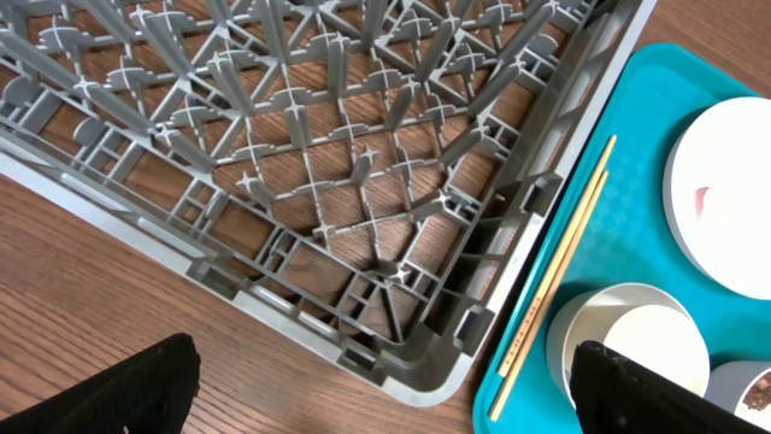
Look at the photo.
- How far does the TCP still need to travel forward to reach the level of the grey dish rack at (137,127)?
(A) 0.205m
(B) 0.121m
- A
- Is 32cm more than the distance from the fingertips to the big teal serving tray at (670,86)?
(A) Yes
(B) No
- B
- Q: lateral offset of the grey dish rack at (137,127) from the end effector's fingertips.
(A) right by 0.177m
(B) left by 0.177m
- B
